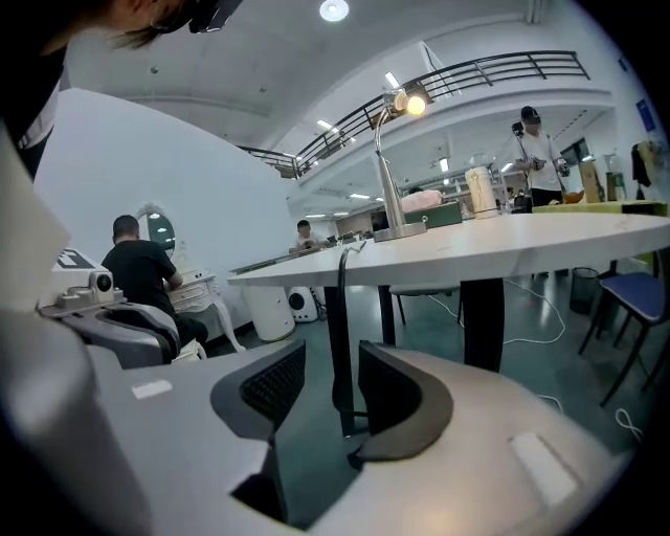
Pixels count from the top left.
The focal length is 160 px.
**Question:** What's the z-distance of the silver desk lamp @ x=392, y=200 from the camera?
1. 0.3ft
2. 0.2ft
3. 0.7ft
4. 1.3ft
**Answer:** 4. 1.3ft

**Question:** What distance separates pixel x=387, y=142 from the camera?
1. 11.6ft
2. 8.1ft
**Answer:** 2. 8.1ft

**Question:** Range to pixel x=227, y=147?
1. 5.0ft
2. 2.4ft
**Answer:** 1. 5.0ft

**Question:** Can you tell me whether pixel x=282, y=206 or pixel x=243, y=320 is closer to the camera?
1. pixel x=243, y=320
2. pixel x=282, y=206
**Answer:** 1. pixel x=243, y=320

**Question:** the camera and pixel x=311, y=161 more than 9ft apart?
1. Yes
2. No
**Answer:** 1. Yes

